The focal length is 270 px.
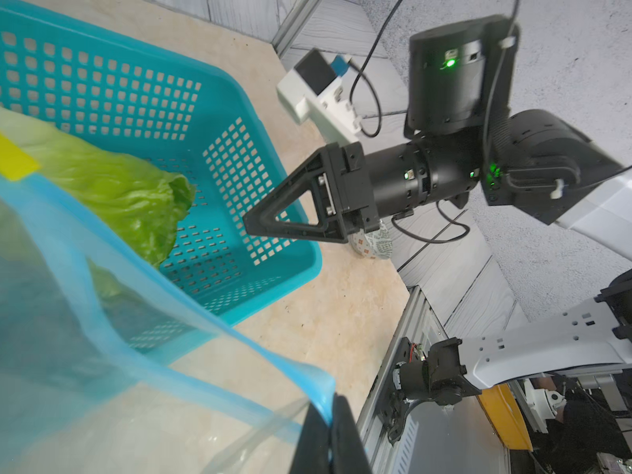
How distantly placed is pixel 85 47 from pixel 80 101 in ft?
0.159

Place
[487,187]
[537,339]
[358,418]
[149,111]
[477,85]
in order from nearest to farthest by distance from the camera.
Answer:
[477,85] → [487,187] → [149,111] → [537,339] → [358,418]

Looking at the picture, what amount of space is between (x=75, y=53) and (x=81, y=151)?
91 mm

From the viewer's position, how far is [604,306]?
0.990 ft

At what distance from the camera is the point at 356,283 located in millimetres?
540

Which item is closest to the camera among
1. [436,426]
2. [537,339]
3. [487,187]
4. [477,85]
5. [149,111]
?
[477,85]

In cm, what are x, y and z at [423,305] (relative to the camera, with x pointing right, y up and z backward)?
(29.1, -17.6, -70.2)

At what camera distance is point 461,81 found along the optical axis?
0.178 meters

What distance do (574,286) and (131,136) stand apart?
2.850 ft

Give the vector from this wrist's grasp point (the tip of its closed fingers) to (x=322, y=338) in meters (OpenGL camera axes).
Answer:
(0.009, -0.097, -0.322)

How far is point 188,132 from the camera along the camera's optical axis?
0.342 metres

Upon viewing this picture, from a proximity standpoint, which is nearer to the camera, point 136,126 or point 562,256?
point 136,126

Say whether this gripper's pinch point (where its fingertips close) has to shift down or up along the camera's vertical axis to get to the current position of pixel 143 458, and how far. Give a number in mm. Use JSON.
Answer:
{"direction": "down", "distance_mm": 101}

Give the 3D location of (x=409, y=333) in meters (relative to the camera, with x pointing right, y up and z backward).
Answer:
(0.214, -0.209, -0.593)

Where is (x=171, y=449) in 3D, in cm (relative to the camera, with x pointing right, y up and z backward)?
(-11.8, -16.2, -20.9)

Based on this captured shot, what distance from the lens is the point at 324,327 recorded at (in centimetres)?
42.9

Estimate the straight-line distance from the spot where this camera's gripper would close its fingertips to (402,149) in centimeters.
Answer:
19.0

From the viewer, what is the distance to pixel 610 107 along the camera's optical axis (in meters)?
0.466

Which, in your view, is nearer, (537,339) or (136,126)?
(136,126)

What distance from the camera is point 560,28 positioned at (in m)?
0.469

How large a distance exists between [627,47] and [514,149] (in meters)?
0.494

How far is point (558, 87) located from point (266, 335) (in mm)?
653

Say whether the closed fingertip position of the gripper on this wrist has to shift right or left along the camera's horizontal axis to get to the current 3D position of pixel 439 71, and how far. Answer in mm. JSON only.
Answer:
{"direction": "right", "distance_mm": 79}

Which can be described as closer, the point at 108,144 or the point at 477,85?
the point at 477,85

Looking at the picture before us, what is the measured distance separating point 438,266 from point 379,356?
318 millimetres

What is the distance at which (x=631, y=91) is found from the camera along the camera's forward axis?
448 millimetres

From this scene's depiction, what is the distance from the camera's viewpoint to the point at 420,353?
0.569 metres
